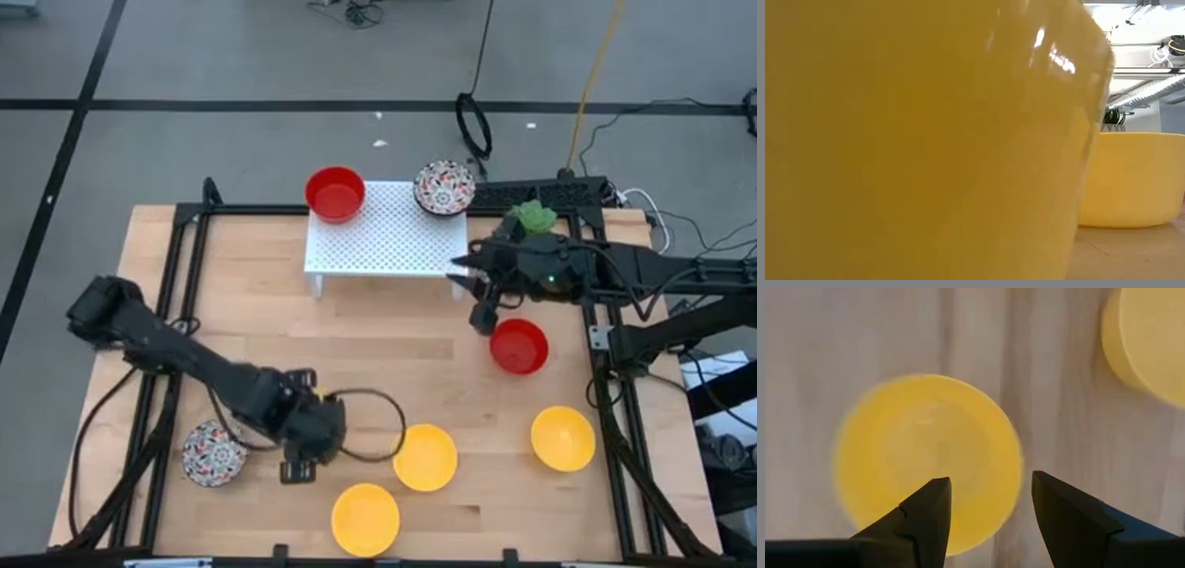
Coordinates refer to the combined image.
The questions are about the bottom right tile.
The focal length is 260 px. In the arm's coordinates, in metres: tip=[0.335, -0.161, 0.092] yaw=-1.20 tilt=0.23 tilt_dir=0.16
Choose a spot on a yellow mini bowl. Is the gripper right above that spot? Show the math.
Yellow mini bowl: pixel (927, 460)
Where the gripper would land: (972, 445)
Offset right in the image ~ -0.035 m
Offset up in the image ~ -0.011 m
Image right, in the arm's axes = (cos(yaw), sin(yaw)) = (cos(-1.20), sin(-1.20)) = (0.362, -0.932)
Image up, in the arm's axes = (-sin(yaw), cos(yaw)) = (0.932, 0.362)
Move = offset right * image right + offset up * image up = -0.035 * (0.362, -0.932) + (-0.011) * (0.932, 0.362) = (-0.023, 0.029) m
Target = tip + move = (0.335, -0.161) + (-0.023, 0.029) = (0.312, -0.132) m
Distance to move = sqrt((-0.023)**2 + 0.029**2) = 0.037 m
Lined up (within 0.02 m)? 0.037 >= 0.02, so no
